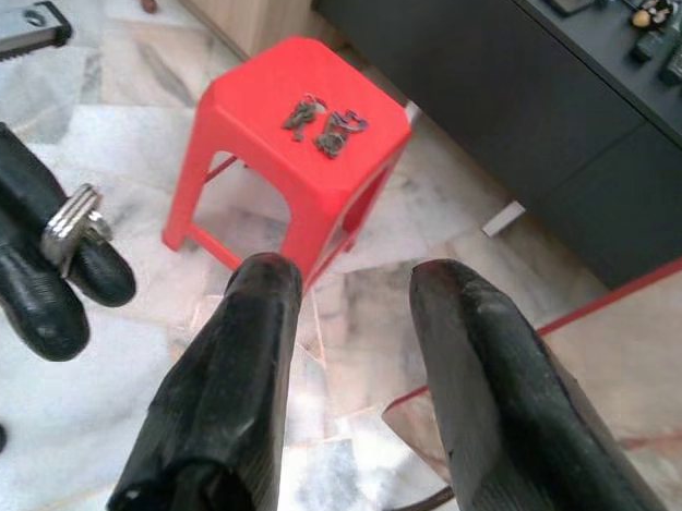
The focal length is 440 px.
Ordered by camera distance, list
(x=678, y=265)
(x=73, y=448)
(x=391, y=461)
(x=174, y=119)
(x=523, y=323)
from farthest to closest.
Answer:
(x=174, y=119) > (x=391, y=461) > (x=73, y=448) > (x=678, y=265) > (x=523, y=323)

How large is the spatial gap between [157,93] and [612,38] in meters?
1.050

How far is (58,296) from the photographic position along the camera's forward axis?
0.142 meters

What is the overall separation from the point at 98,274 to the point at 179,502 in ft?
0.354

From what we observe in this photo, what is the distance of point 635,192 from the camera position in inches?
35.04

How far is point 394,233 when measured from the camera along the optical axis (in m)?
1.182

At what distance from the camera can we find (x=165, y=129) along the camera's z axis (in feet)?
3.565

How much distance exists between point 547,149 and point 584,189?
0.384ft

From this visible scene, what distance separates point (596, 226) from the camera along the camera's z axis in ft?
3.208

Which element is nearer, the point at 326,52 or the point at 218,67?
the point at 326,52

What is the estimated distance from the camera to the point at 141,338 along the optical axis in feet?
2.811

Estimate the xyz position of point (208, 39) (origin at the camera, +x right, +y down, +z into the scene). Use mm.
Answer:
(-387, -633, 1279)

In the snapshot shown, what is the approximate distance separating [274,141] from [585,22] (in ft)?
2.300

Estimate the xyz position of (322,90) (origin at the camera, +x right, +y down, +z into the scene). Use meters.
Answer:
(-0.030, -0.263, 0.698)

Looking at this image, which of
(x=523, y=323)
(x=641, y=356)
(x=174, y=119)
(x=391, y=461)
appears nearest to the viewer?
(x=523, y=323)

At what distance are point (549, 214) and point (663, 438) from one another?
2.344 ft

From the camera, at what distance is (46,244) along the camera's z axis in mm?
147

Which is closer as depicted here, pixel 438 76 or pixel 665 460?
pixel 665 460

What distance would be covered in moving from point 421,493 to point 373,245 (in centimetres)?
57.1

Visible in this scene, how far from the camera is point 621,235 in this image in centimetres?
95.4

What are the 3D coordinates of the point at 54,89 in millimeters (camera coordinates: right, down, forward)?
(-679, -393, 1034)

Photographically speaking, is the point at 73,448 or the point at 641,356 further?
the point at 73,448

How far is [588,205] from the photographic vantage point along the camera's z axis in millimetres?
962
